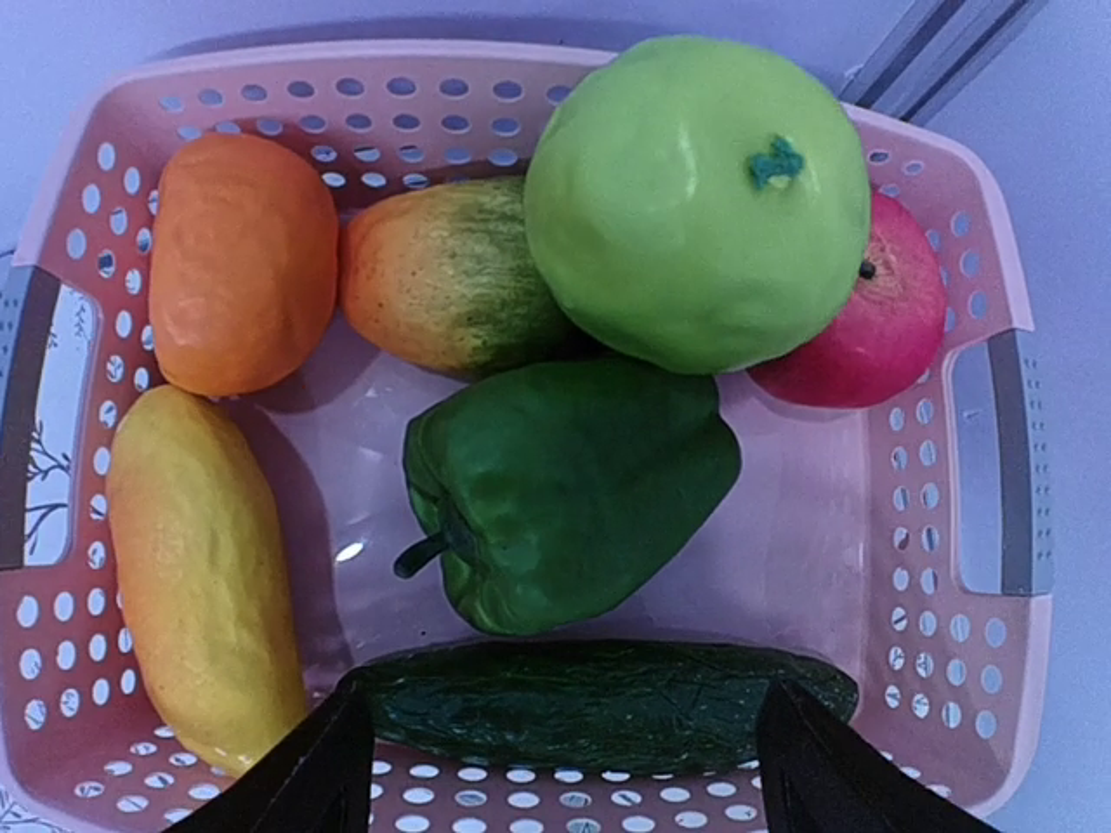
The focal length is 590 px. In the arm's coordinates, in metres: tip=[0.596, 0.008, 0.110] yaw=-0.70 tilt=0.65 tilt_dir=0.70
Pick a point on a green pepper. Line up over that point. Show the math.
Green pepper: pixel (561, 478)
Going straight down, the gripper lands at: (534, 642)
Error right in the picture ≈ 0.005 m
Error up in the picture ≈ 0.044 m
Picture right, in the arm's axes = (cos(yaw), sin(yaw)) = (cos(-0.70), sin(-0.70)) = (0.765, -0.644)
Picture up, in the arm's axes = (-sin(yaw), cos(yaw)) = (0.644, 0.765)
Move = error right × picture right + error up × picture up = 0.005 × (0.765, -0.644) + 0.044 × (0.644, 0.765) = (0.032, 0.030) m
Target = tip + move = (0.596, 0.008) + (0.032, 0.030) = (0.628, 0.038) m
Length of the move = √(0.032² + 0.030²) = 0.044 m
Lined up before the move (within 0.02 m)? 0.044 ≥ 0.02, so no
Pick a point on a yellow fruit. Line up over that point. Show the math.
Yellow fruit: pixel (191, 498)
Going straight down, the gripper lands at: (534, 642)
Error right in the picture ≈ -0.091 m
Error up in the picture ≈ 0.038 m
Picture right, in the arm's axes = (cos(yaw), sin(yaw)) = (cos(-0.70), sin(-0.70)) = (0.765, -0.644)
Picture up, in the arm's axes = (-sin(yaw), cos(yaw)) = (0.644, 0.765)
Move = error right × picture right + error up × picture up = -0.091 × (0.765, -0.644) + 0.038 × (0.644, 0.765) = (-0.045, 0.088) m
Target = tip + move = (0.596, 0.008) + (-0.045, 0.088) = (0.551, 0.096) m
Length of the move = √((-0.045)² + 0.088²) = 0.099 m
Lined up before the move (within 0.02 m)? 0.099 ≥ 0.02, so no
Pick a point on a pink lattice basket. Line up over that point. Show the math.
Pink lattice basket: pixel (877, 542)
Going straight down, the gripper lands at: (534, 642)
Error right in the picture ≈ 0.130 m
Error up in the picture ≈ 0.021 m
Picture right, in the arm's axes = (cos(yaw), sin(yaw)) = (cos(-0.70), sin(-0.70)) = (0.765, -0.644)
Picture up, in the arm's axes = (-sin(yaw), cos(yaw)) = (0.644, 0.765)
Move = error right × picture right + error up × picture up = 0.130 × (0.765, -0.644) + 0.021 × (0.644, 0.765) = (0.113, -0.068) m
Target = tip + move = (0.596, 0.008) + (0.113, -0.068) = (0.709, -0.060) m
Length of the move = √(0.113² + (-0.068)²) = 0.132 m
Lined up before the move (within 0.02 m)? 0.132 ≥ 0.02, so no
